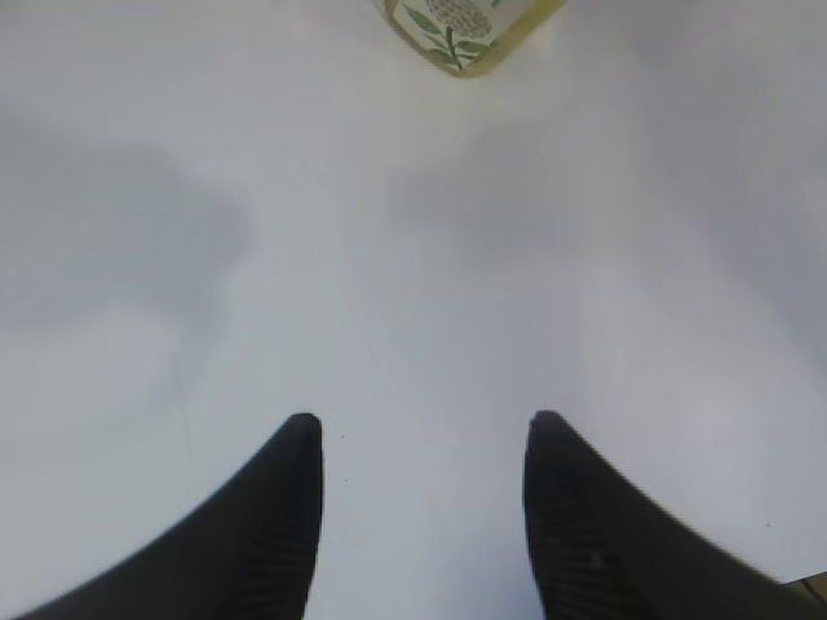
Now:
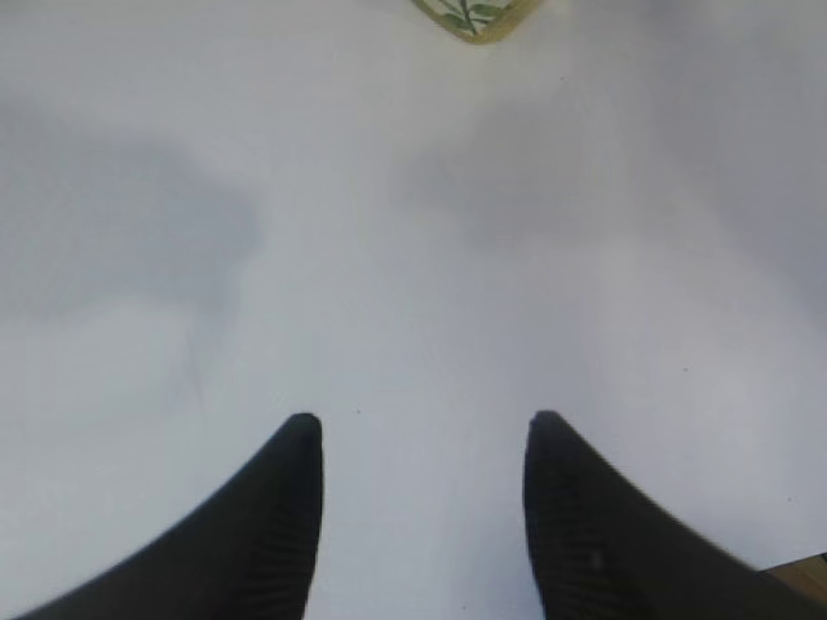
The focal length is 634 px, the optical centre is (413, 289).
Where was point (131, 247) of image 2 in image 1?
[122, 270]
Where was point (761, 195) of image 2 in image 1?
[737, 225]
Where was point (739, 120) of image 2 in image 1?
[715, 153]
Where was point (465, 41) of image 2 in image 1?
[452, 75]
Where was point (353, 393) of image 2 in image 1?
[339, 415]
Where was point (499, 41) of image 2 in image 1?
[483, 76]
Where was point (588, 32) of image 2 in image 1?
[570, 68]
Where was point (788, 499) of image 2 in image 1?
[767, 522]
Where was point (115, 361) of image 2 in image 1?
[104, 382]
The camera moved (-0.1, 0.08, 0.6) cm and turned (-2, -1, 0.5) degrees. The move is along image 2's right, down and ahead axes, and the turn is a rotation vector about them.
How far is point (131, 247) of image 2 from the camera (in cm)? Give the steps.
Same point in image 1: (122, 270)
Lens distortion: small
With the camera's turn undone = (122, 270) rotated by (2, 1, -0.5) degrees = (135, 251)
Shift in x = 135 - 131 = 4 px, too small to triangulate
Estimated depth ~ 23.1 cm
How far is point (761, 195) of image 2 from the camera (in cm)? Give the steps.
Same point in image 1: (737, 225)
Lens distortion: small
With the camera's turn undone = (737, 225) rotated by (2, 1, -0.5) degrees = (752, 199)
Shift in x = 752 - 761 = -9 px, too small to triangulate
Estimated depth ~ 29.2 cm
